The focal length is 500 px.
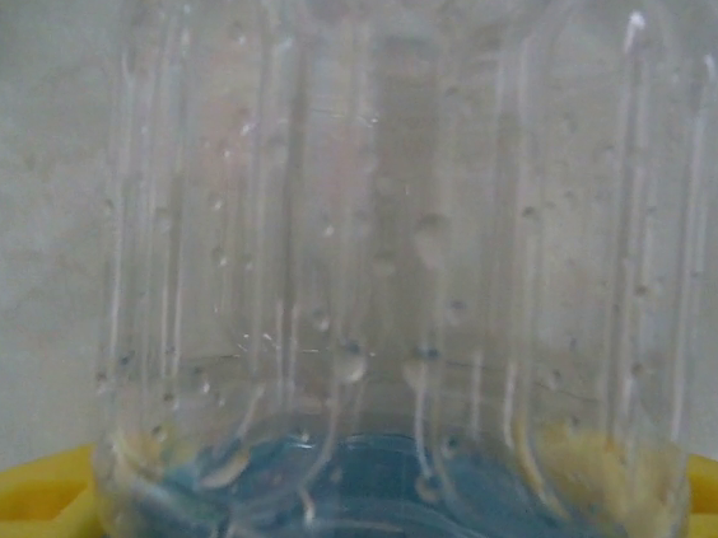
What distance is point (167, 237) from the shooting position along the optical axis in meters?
0.094

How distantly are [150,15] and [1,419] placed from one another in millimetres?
82

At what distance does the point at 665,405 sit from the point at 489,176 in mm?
58

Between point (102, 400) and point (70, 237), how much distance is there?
3.2 cm

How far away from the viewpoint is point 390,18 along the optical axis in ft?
0.313

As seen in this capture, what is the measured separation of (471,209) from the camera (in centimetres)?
9.7

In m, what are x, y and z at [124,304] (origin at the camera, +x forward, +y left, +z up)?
(0.095, 0.045, -0.007)

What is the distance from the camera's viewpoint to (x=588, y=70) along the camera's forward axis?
0.321ft

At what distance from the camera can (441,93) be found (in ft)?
0.315

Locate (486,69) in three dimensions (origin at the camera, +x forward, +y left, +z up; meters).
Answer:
(0.096, -0.025, 0.039)

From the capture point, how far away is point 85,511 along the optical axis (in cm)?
6.2

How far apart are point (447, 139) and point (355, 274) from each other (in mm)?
32

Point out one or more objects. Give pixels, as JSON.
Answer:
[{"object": "blue label", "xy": [382, 500]}]

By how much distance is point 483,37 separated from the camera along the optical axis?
0.096 metres

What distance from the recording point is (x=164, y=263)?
0.310 feet
